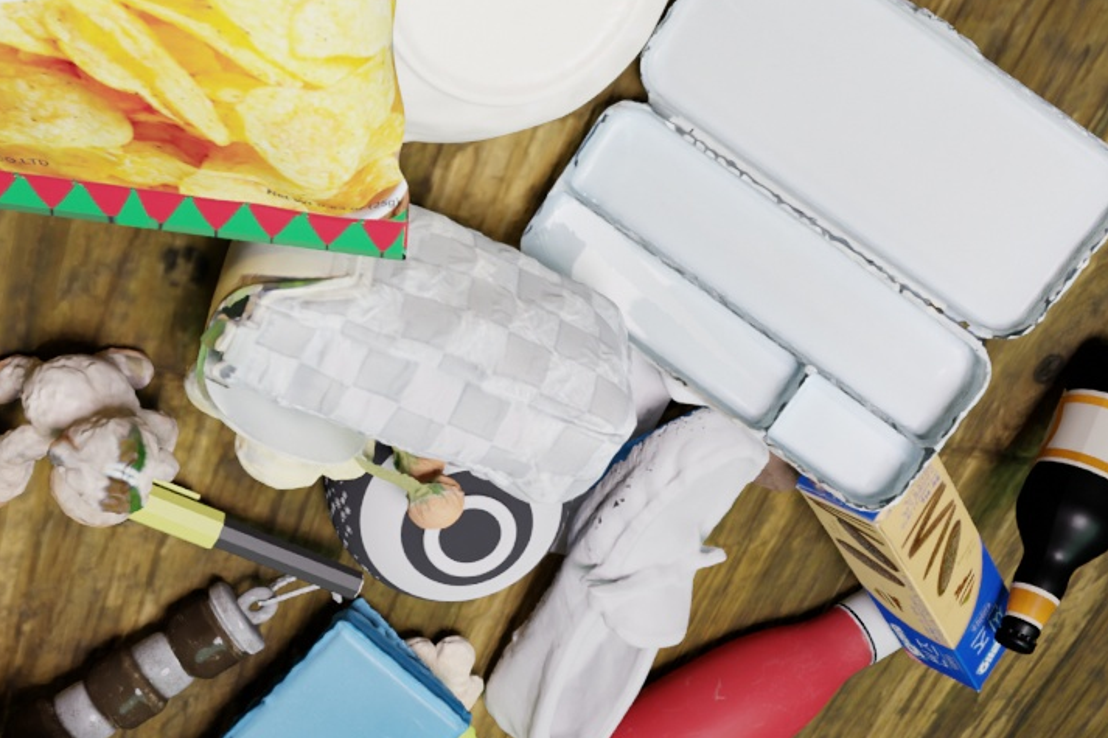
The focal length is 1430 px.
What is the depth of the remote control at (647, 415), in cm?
74.0
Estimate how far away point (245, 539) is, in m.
0.659
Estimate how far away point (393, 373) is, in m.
0.523
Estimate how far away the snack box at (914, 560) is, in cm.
79.9
